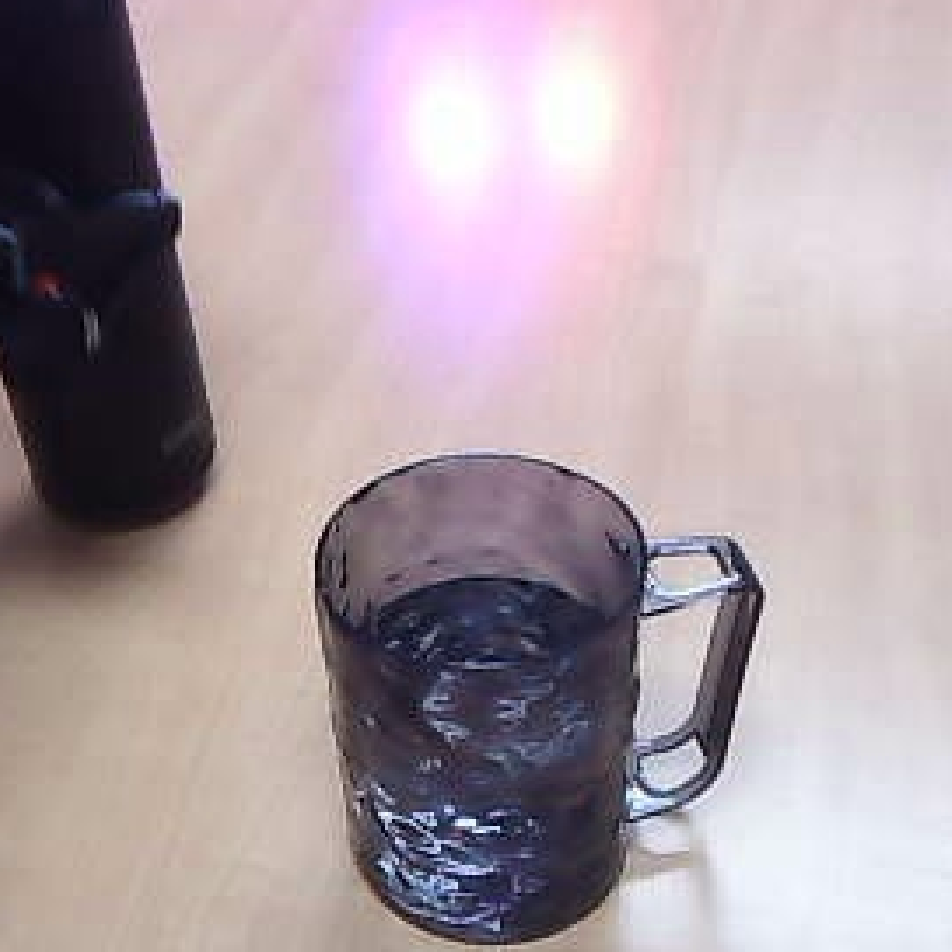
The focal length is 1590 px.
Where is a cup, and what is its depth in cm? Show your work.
Location: (488, 589)
Edges: (539, 460), (539, 936)
Apparent size = 936 − 460 = 476 px
Actual size ≈ 11.7 cm
Depth = focal length × actual size ÷ apparent size = 1590 × 11.7 ÷ 476 = 39.1 cm
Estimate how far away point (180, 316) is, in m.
0.51
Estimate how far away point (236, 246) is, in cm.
69.3
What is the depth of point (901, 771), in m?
0.43
